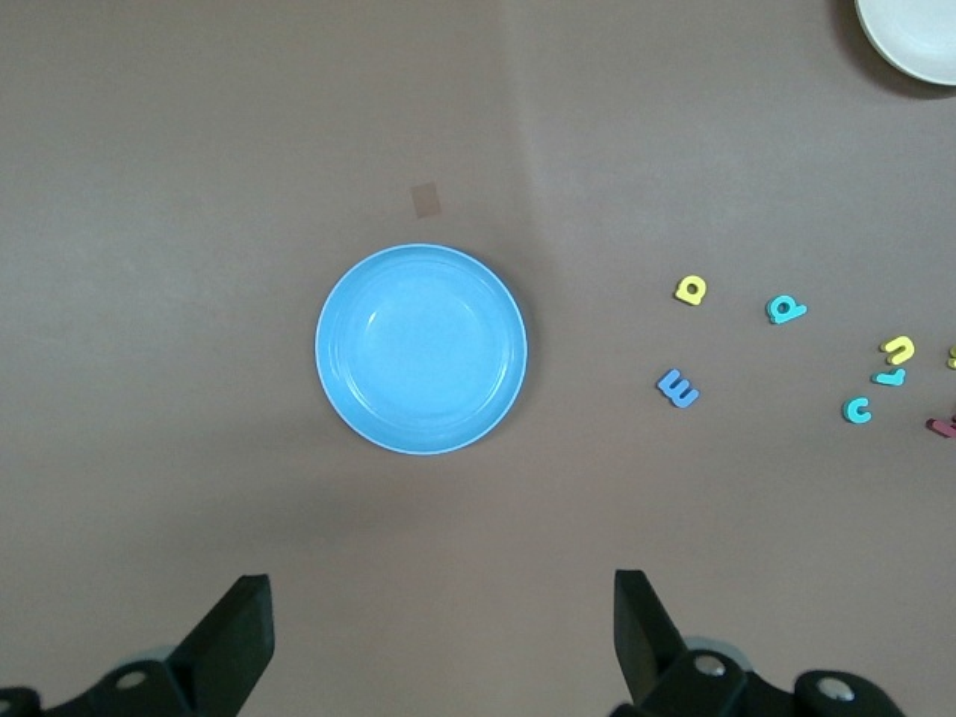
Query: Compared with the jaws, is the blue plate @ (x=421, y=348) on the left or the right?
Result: Left for the blue plate @ (x=421, y=348).
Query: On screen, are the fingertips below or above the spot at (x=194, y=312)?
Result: The fingertips appear below the spot at (x=194, y=312) in the 2D image.
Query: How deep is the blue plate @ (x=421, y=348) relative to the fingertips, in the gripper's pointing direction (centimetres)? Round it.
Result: Approximately 40 centimetres.
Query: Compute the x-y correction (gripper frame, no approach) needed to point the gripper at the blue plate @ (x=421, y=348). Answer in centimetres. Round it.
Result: Go 5 centimetres left and 4 centimetres up.
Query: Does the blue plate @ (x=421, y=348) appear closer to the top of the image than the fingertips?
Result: Yes.
